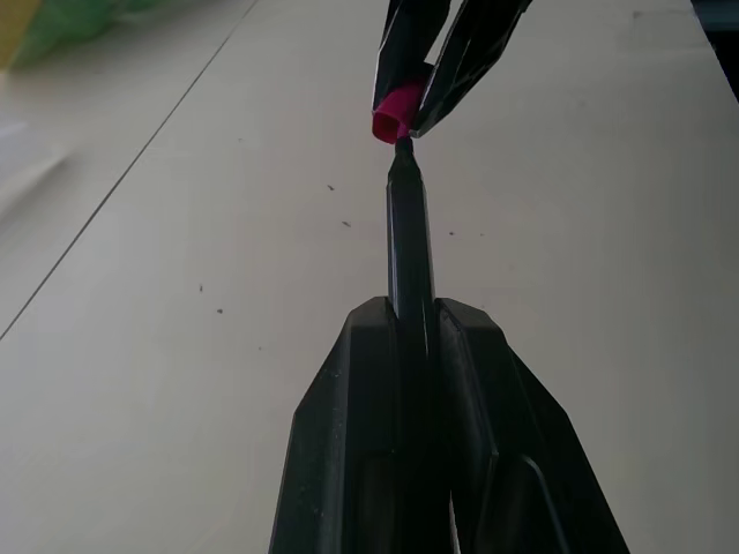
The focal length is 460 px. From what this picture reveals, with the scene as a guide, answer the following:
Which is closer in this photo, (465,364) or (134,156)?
(465,364)

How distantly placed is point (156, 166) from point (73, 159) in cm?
7.0

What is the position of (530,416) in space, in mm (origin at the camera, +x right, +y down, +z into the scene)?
(22, 19, 62)

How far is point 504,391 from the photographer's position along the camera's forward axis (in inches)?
2.50

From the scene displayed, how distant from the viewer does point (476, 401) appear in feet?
0.206

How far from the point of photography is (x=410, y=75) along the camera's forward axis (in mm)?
119

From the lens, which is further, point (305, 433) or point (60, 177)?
point (60, 177)

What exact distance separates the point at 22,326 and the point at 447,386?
0.791 feet

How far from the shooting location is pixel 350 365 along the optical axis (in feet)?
0.220

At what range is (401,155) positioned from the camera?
4.24 inches

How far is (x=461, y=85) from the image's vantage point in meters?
0.119

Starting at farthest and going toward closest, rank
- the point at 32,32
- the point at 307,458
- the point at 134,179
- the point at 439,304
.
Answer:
1. the point at 32,32
2. the point at 134,179
3. the point at 439,304
4. the point at 307,458

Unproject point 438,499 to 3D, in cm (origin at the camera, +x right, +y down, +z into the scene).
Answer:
(1.0, 3.4, 6.9)

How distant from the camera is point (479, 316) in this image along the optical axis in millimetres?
78

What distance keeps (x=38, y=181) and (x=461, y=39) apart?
311 mm

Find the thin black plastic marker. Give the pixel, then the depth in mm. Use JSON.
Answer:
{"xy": [409, 237], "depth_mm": 97}

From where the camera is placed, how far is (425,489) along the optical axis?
0.226ft

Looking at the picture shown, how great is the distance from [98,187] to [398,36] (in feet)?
0.822
